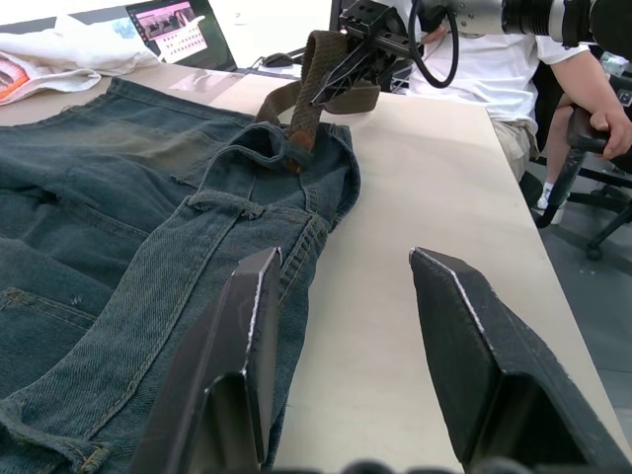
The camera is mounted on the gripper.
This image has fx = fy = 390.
- Tell me if the spot at pixel x=233, y=110 is farther away than the person at pixel x=583, y=87.
a) Yes b) No
- b
- is the spot at pixel x=352, y=24 behind the spot at pixel x=395, y=443 depth-wise
a) No b) Yes
- b
- How far is the spot at pixel x=434, y=274 from where the picture was taken?
a) 2.3 inches b) 4.6 inches c) 3.3 inches
- c
- Between the spot at pixel x=224, y=129 and the spot at pixel x=103, y=279, which is at greater depth?
a) the spot at pixel x=103, y=279 b) the spot at pixel x=224, y=129
- b
- please estimate depth for the spot at pixel x=613, y=147
a) 33.8 inches b) 23.8 inches
- a
